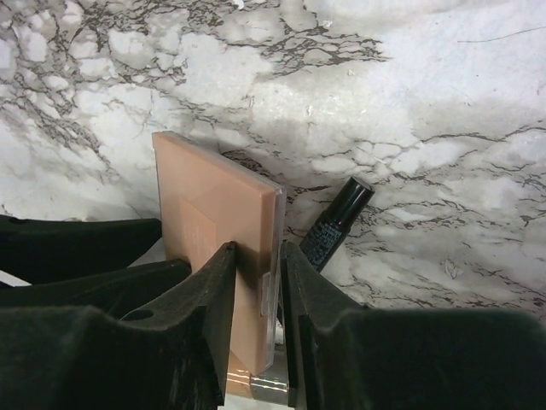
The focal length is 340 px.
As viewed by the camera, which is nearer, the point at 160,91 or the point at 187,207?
the point at 187,207

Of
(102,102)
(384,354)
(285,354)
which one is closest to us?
(384,354)

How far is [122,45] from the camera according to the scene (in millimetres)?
227

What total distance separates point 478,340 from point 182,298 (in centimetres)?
7.0

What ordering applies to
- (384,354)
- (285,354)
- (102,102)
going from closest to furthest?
(384,354) → (285,354) → (102,102)

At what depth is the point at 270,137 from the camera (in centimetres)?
20.1

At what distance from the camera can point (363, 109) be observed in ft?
0.59

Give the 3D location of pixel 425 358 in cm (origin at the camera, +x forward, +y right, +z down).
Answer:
(3.1, 1.4, 1.4)

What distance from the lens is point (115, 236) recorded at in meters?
0.21

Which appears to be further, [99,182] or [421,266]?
[99,182]

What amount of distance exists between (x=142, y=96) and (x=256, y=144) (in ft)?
0.30

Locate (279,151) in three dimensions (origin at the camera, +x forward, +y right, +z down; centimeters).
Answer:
(20.1, 0.2, -3.4)

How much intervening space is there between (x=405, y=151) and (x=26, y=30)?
29.1 cm

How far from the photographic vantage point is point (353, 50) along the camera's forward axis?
177 millimetres

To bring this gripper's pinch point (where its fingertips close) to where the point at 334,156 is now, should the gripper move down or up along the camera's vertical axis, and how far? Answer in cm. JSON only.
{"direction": "up", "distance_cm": 4.8}

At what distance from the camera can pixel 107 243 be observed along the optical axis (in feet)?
0.68

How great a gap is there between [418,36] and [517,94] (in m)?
0.05

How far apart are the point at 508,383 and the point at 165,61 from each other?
0.776 feet

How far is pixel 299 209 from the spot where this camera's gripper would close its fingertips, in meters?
0.06

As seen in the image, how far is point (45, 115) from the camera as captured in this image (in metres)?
0.26

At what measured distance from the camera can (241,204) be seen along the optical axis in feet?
0.45

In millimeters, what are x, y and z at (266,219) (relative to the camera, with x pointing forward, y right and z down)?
(129, -3, 4)

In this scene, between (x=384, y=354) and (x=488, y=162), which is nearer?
(x=384, y=354)

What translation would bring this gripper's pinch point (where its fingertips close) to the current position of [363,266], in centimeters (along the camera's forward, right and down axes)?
(4.7, 5.7, 1.5)

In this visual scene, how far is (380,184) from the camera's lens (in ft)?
0.60

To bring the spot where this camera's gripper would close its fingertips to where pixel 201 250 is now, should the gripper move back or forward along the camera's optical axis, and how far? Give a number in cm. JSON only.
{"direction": "forward", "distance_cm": 2.8}

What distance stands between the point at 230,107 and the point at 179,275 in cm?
10.5
